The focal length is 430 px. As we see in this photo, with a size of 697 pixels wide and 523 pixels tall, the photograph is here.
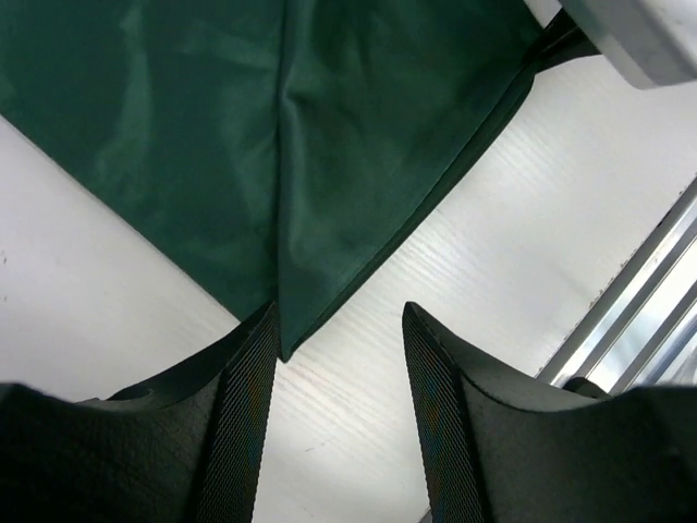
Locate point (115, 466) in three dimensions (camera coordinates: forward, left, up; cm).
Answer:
(5.1, 2.8, -2.4)

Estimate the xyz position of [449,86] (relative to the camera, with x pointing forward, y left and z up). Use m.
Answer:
(0.244, -0.057, 0.102)

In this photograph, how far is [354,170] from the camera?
0.242m

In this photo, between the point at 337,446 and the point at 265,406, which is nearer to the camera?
the point at 265,406

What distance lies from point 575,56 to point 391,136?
98 mm

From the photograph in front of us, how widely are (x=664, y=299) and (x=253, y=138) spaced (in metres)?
0.281

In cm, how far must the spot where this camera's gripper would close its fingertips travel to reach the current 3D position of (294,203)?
10.7

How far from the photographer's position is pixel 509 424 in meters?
0.057

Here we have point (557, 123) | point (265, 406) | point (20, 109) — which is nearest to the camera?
point (265, 406)

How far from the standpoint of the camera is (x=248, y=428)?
0.337 feet

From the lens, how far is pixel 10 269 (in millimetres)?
225

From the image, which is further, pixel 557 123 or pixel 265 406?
pixel 557 123

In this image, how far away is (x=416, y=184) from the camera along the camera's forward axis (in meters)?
0.248

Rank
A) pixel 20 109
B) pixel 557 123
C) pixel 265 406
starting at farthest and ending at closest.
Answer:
pixel 557 123 > pixel 20 109 > pixel 265 406

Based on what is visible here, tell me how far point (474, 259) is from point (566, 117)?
10.3 cm

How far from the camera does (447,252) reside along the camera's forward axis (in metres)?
0.257

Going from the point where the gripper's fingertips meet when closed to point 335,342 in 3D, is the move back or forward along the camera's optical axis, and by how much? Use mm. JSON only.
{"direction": "forward", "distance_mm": 105}

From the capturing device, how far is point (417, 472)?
271 millimetres

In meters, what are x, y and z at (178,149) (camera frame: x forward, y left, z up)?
(0.229, 0.092, 0.061)

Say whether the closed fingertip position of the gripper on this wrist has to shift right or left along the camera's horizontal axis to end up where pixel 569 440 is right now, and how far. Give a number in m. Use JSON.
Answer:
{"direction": "right", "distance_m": 0.028}

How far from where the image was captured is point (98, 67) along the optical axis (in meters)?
0.219

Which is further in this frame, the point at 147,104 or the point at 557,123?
the point at 557,123

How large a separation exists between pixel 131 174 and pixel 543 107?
0.240 m

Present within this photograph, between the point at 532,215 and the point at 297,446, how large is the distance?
0.659 ft

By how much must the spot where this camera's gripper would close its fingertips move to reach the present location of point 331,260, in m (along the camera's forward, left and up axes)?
(0.097, 0.007, 0.020)

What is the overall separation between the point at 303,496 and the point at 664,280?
0.890ft

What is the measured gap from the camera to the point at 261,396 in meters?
0.118
